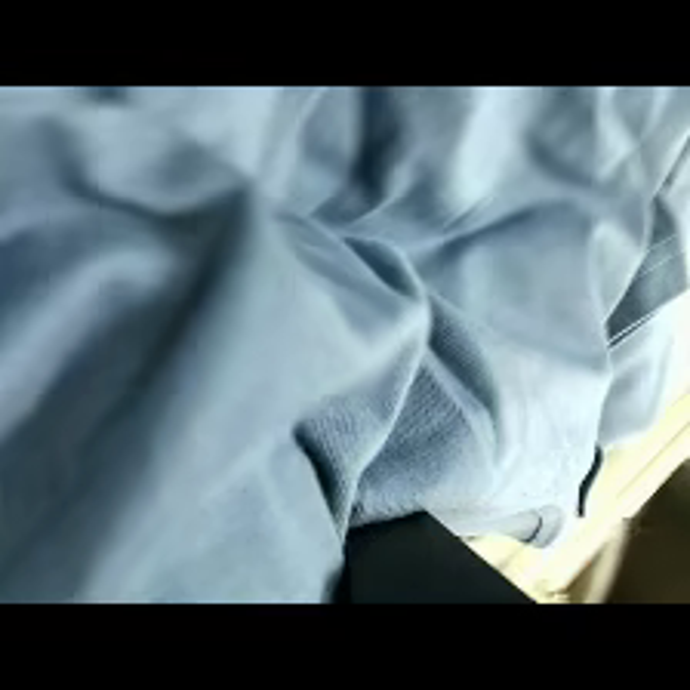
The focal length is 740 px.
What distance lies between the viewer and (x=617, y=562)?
1.892 ft

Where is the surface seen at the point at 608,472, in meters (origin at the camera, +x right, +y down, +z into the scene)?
(0.207, 0.084, 0.533)

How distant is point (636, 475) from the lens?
1.815ft

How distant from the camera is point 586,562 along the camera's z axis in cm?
52.6

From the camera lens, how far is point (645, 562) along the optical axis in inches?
22.38

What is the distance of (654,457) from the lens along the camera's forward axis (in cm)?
57.0

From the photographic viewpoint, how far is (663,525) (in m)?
0.554

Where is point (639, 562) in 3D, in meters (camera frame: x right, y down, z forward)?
(0.246, 0.159, 0.573)

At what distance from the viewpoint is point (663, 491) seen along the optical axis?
563mm

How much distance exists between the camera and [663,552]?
555 millimetres

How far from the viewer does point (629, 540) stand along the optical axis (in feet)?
1.863

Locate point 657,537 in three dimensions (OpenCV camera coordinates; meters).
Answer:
(0.253, 0.136, 0.556)
